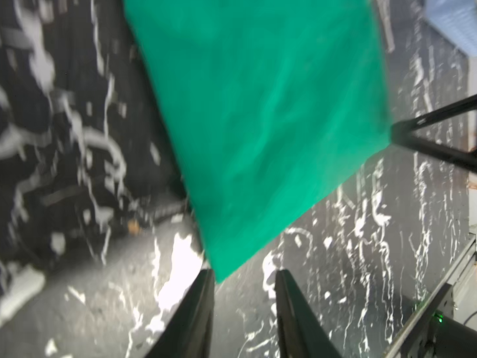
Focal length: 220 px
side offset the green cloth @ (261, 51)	9mm right
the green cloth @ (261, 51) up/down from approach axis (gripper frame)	81mm up
